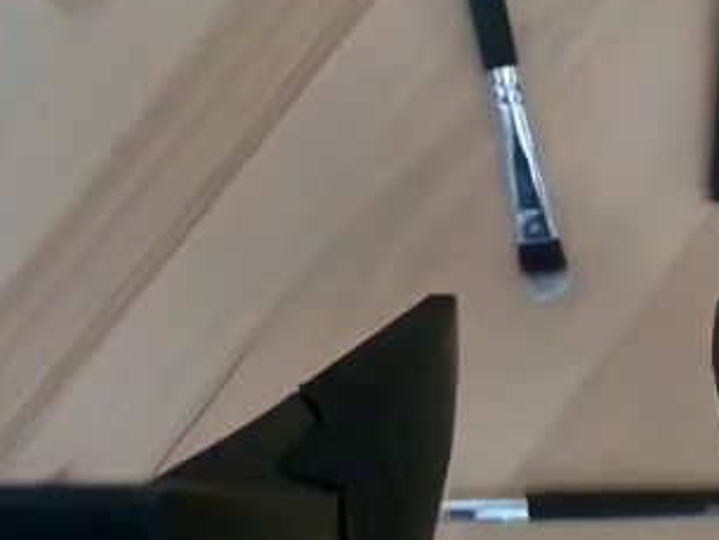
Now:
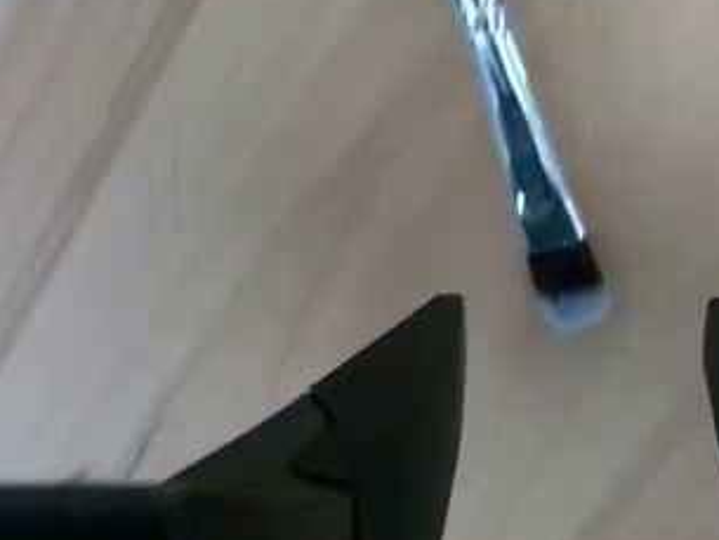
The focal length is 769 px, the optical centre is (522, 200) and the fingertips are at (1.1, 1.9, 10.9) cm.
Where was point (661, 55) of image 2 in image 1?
[608, 130]
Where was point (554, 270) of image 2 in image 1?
[533, 259]
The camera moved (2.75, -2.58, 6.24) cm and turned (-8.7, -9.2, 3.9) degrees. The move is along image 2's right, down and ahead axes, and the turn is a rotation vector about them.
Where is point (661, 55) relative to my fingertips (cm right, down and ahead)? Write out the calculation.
Same point in image 1: (608, 130)
Lens distortion: small
Corrected for the turn = (608, 130) rotated by (8.7, 9.2, -3.9) degrees = (731, -5)
Parallax in x = 731 − 661 = 70 px
Pixels from centre = 731 − 522 = 209 px
Depth = (focal length × move right − pixels from centre × move ahead) ÷ parallax = (769 × 2.75 − 209 × 6.24) ÷ 70 = (2114.75 − 1304.16) ÷ 70 = 810.59 ÷ 70 = 11.6 cm
Right of the camera = (x − centre x) × depth ÷ focal length = (661 − 522) × 11.6 ÷ 769 = 2.1 cm
Down from the camera = (y − centre y) × depth ÷ focal length = (55 − 200) × 11.6 ÷ 769 = -2.2 cm
From the fingertips = (right, down, depth) − fingertips = (2.1, -2.2, 11.6) − (1.1, 1.9, 10.9) = (1.0, -4.1, 0.7) cm
Between the fingers? no
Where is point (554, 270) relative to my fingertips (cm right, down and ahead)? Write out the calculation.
Same point in image 1: (533, 259)
Lens distortion: small
Corrected for the turn = (533, 259) rotated by (8.7, 9.2, -3.9) degrees = (658, 137)
Parallax in y = 137 − 270 = -133 px
Pixels from centre = 137 − 200 = -63 px
Depth = (focal length × move down − pixels from centre × move ahead) ÷ parallax = (769 × (-2.58) − (-63) × 6.24) ÷ (-133) = (-1984.02 − (-393.12)) ÷ (-133) = -1590.9 ÷ (-133) = 12.0 cm
Right of the camera = (x − centre x) × depth ÷ focal length = (554 − 522) × 12.0 ÷ 769 = 0.5 cm
Down from the camera = (y − centre y) × depth ÷ focal length = (270 − 200) × 12.0 ÷ 769 = 1.1 cm
From the fingertips = (right, down, depth) − fingertips = (0.5, 1.1, 12.0) − (1.1, 1.9, 10.9) = (-0.6, -0.8, 1.1) cm
Between the fingers? maybe
